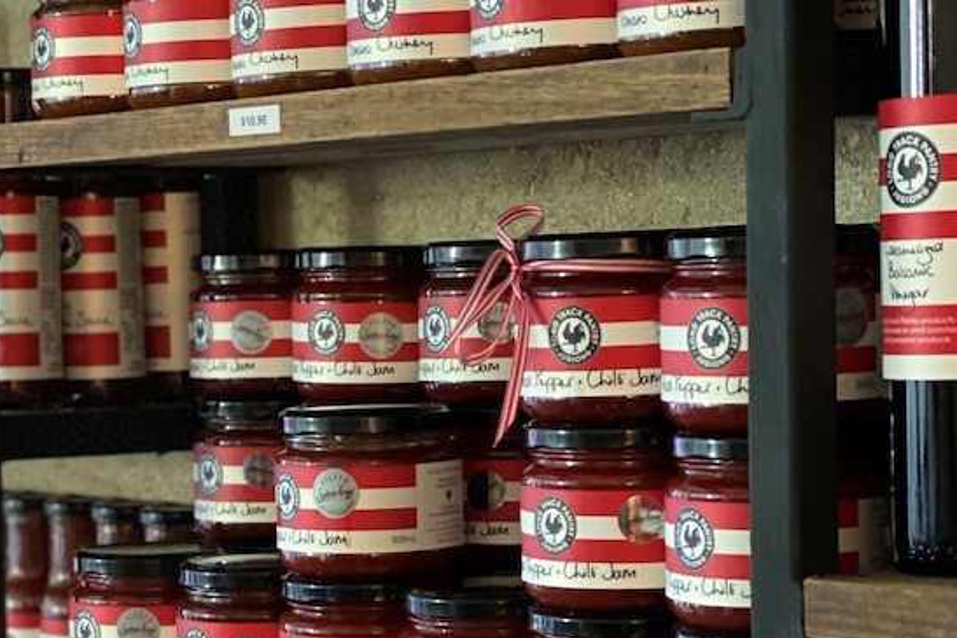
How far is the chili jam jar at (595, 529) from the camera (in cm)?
144.3
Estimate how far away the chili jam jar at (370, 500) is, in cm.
162.9
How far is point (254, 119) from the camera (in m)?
1.590
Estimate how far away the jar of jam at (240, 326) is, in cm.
181.9
